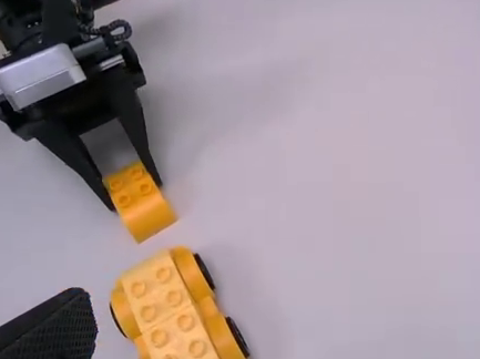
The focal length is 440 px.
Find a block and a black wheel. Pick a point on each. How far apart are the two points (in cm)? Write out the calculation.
Block: pixel (143, 207), depth ≈ 30.7 cm
Black wheel: pixel (236, 334), depth ≈ 25.7 cm
Gap across the image ≈ 10.0 cm
Depth gap = 30.7 - 25.7 = 5.0 cm
Total distance = √(gap across the image² + depth gap²) = √(10.0² + 5.0²) = 11.2 cm
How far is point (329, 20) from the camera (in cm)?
43.9
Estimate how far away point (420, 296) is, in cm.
28.5
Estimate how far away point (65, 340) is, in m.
0.085
